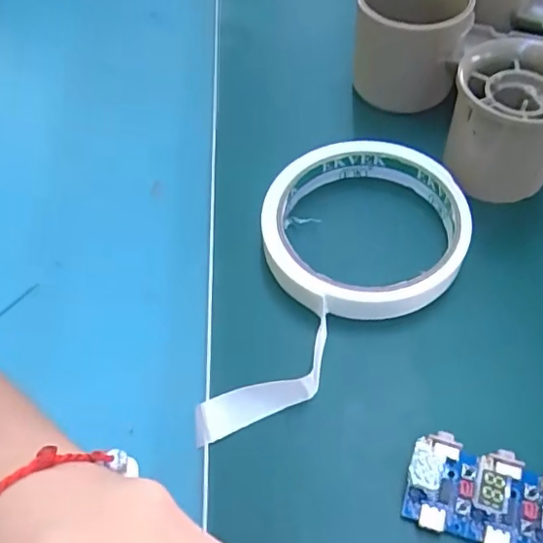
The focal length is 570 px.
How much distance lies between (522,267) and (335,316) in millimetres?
98

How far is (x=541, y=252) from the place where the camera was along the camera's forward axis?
0.271 m

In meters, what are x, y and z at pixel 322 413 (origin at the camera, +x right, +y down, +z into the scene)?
(0.020, 0.056, 0.222)

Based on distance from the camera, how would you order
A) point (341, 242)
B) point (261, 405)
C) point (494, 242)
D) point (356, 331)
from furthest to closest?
point (341, 242) > point (494, 242) > point (356, 331) > point (261, 405)

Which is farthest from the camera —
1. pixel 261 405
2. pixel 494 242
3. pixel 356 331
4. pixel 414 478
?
pixel 494 242

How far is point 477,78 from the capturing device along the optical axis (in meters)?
0.262

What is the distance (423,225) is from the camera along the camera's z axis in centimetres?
29.3

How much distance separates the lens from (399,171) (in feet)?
0.908

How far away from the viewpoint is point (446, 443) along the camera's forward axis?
20.2 cm

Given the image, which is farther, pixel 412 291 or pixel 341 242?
pixel 341 242

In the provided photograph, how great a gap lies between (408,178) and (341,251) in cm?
6.3

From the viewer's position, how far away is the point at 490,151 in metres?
0.261

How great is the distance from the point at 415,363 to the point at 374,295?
3.4 centimetres

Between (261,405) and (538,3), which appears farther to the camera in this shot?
(538,3)

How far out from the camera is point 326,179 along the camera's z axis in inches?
11.32

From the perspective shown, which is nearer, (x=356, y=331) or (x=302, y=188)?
(x=356, y=331)

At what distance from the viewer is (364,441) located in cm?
21.4

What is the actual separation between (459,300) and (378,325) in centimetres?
4.2

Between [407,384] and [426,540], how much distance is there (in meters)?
0.059

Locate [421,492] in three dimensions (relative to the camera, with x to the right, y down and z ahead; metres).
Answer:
(0.053, 0.078, 0.196)

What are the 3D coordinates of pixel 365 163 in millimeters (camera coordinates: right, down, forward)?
(47, -54, 285)

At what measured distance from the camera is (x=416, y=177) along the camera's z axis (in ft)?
0.904
